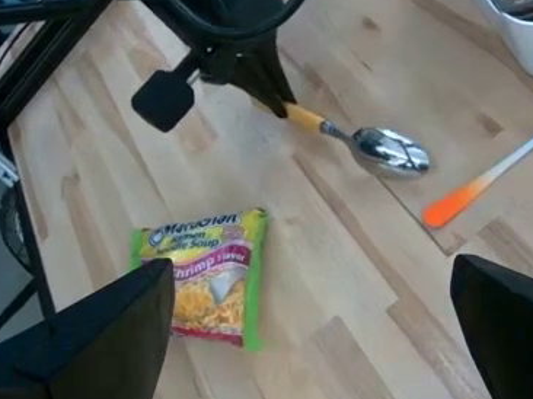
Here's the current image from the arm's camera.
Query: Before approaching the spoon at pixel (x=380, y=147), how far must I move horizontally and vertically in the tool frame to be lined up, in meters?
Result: 0.062 m to the right; 0.028 m down
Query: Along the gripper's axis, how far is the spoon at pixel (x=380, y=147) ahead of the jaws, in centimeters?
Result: 24.0 cm
